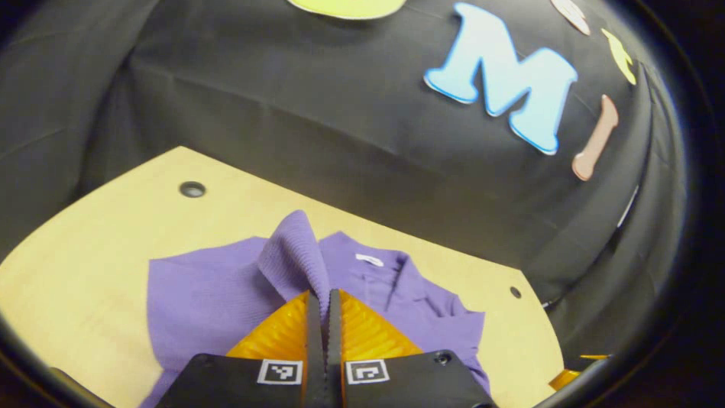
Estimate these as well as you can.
How far off is pixel (389,309) from whoever took this picture? Tell me briefly.
Answer: Roughly 39.3 cm.
Find the depth of pixel (352,196). Tell me briefly.
Answer: Roughly 63.2 cm.
From where the camera sits, does pixel (435,345) lie nearer than pixel (389,79)? Return a boolean.
Answer: True
How far does pixel (199,221) lie from the point of view of this shot? Tell me briefly.
Answer: Its depth is about 37.4 cm.
Compute the depth of pixel (125,267) in camera coordinates. Tell me briefly.
Answer: About 21.3 cm.
Need depth of pixel (497,338) from the camera. Tell me briefly.
Answer: Estimated at 42.0 cm.
